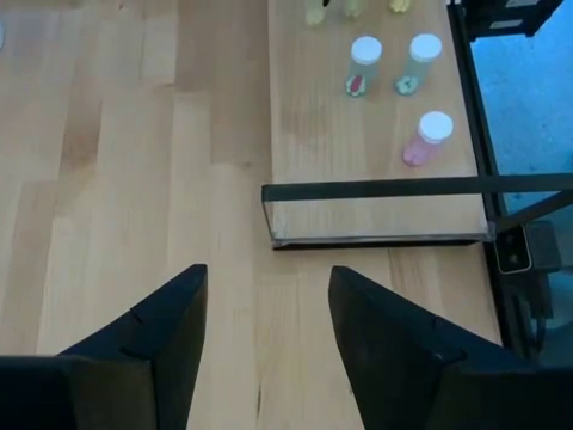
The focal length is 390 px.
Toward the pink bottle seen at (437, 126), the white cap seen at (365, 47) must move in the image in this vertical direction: down.
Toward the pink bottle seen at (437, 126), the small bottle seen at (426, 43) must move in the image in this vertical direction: down.
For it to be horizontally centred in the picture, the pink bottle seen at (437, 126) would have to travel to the left.
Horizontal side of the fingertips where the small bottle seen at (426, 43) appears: right
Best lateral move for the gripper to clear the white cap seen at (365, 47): left.
